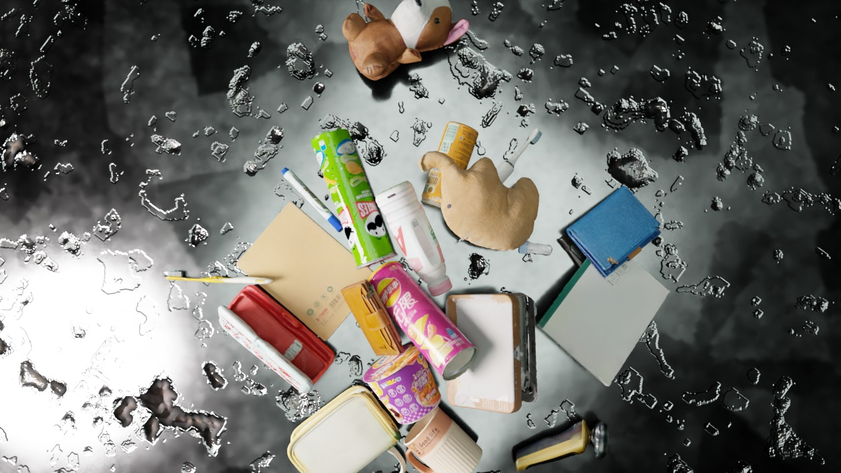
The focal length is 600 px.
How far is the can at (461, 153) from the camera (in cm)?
102.3
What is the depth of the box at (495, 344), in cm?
95.8
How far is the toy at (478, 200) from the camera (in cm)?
97.9
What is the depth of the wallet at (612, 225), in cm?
101.6
